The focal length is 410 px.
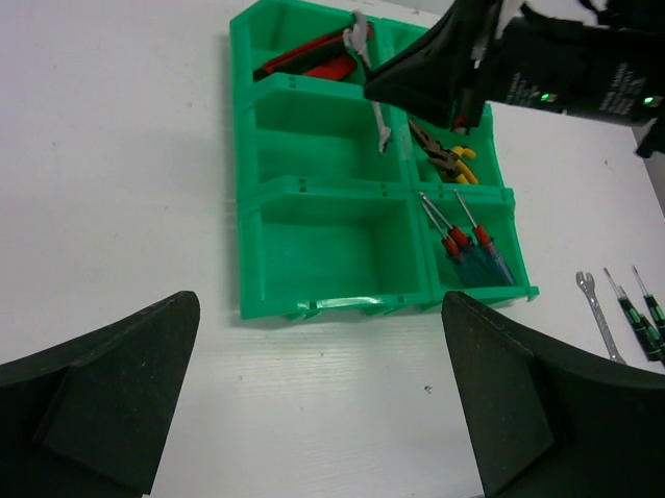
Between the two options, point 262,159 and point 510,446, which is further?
point 262,159

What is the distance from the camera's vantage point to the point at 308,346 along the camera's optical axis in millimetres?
420

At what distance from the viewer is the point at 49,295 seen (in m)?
0.358

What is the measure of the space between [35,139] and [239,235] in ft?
0.720

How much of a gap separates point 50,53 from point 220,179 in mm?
218

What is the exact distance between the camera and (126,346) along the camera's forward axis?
3.88 inches

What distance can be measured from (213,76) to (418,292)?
34.8cm

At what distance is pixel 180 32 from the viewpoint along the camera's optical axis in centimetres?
49.3

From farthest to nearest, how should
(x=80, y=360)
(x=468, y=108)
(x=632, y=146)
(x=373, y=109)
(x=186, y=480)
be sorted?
(x=632, y=146)
(x=373, y=109)
(x=186, y=480)
(x=468, y=108)
(x=80, y=360)

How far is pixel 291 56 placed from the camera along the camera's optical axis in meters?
0.497

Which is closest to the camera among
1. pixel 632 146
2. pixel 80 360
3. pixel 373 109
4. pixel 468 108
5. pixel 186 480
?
pixel 80 360

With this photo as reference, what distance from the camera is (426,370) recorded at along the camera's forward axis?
0.456m

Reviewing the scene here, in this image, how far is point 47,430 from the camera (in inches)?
2.83

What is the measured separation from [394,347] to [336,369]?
73mm

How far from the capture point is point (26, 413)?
2.64 inches

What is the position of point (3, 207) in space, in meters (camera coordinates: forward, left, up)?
(0.368, 0.299, 0.037)

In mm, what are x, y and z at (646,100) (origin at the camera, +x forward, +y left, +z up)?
(248, -194, 92)

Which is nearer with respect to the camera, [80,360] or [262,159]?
[80,360]

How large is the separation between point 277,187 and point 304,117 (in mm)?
124

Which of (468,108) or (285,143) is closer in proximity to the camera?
(468,108)

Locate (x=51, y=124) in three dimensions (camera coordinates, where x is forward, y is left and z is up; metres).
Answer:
(0.406, 0.281, 0.125)

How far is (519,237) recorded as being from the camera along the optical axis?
0.571m

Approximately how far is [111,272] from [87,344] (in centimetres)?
32.5
